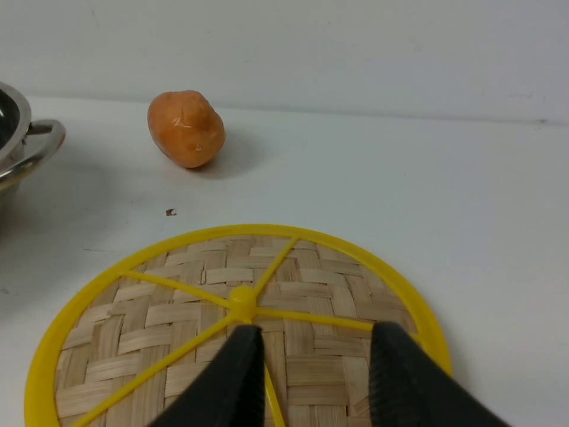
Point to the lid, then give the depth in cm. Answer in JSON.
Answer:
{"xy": [195, 296], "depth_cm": 30.8}

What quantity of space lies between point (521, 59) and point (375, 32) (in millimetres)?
148

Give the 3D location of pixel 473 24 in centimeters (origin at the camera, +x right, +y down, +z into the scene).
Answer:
(18.3, -18.4, 52.2)

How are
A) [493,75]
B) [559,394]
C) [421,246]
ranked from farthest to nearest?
[493,75] > [421,246] > [559,394]

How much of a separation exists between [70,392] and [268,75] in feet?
1.330

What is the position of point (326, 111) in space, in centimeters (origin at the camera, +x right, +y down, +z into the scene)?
(4.7, -11.3, 59.9)

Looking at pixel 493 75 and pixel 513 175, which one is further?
pixel 493 75

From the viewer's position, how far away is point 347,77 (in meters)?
0.573

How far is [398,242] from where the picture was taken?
0.399 m

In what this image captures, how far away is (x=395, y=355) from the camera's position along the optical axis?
97 mm

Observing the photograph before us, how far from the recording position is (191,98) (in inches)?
18.17

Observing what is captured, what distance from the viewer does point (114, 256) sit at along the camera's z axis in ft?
1.275

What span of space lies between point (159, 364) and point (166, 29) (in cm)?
41.0

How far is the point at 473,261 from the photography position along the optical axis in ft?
1.249

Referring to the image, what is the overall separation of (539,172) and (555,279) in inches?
6.06

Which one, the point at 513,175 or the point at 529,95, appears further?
the point at 529,95

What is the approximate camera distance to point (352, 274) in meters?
0.338

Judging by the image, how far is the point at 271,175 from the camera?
48.3 cm
